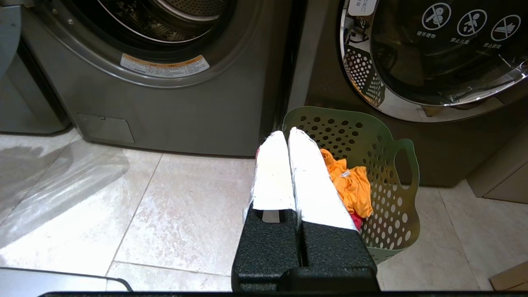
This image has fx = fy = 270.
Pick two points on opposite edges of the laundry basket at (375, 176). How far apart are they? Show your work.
Actual size ≈ 37.1 cm
Edges: (329, 109), (417, 236)
Apparent size = sqrt((417 - 329)^2 + (236 - 109)^2) = 155 px
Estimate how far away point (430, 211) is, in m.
0.902
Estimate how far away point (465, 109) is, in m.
0.682
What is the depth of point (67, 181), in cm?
85.4
